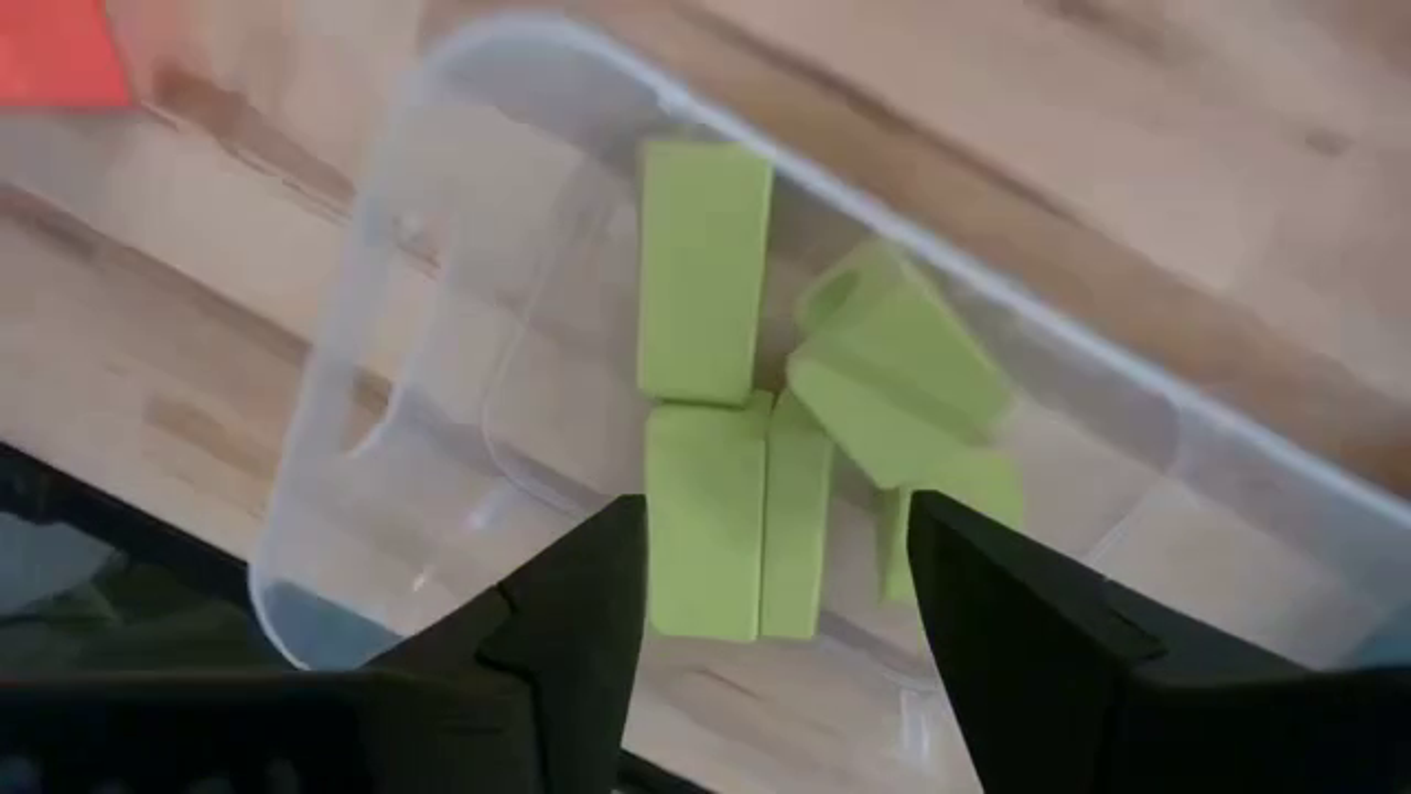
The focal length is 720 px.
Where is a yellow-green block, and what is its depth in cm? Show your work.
Pixel: (706, 263)
Edge pixels: (701, 400), (707, 142)
Apparent size = √((707 − 701)² + (400 − 142)²) = 258 px
Actual size ≈ 6.0 cm
Distance = focal length × actual size ÷ apparent size = 720 × 6.0 ÷ 258 = 16.7 cm
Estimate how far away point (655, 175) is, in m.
0.164
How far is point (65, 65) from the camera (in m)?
0.173
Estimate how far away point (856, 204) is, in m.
0.177
